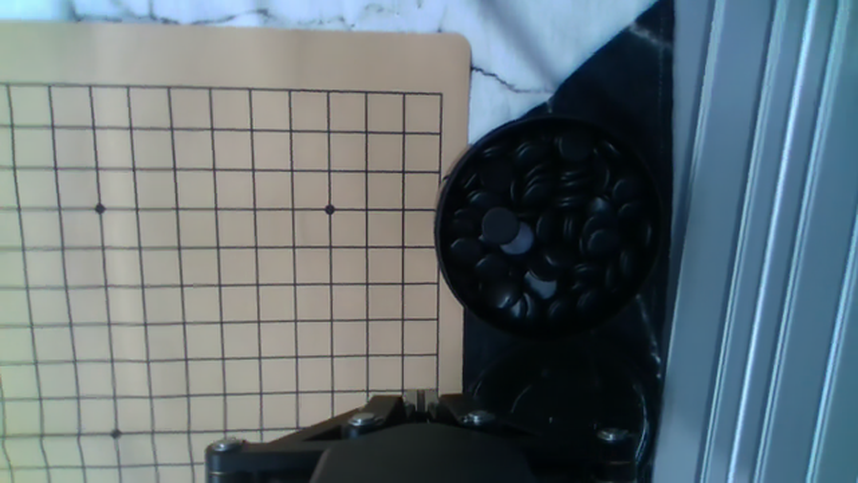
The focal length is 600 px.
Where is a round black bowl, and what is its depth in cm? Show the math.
Position in the image: (550, 169)
Edge pixels: (435, 227), (662, 227)
Apparent span = 662 - 435 = 227 px
Actual span: about 12.9 cm
Depth = focal length * actual span / apparent span = 600 * 12.9 / 227 = 34.1 cm
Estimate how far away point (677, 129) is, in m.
0.379
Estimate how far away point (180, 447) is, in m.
0.387
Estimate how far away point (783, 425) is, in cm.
42.2
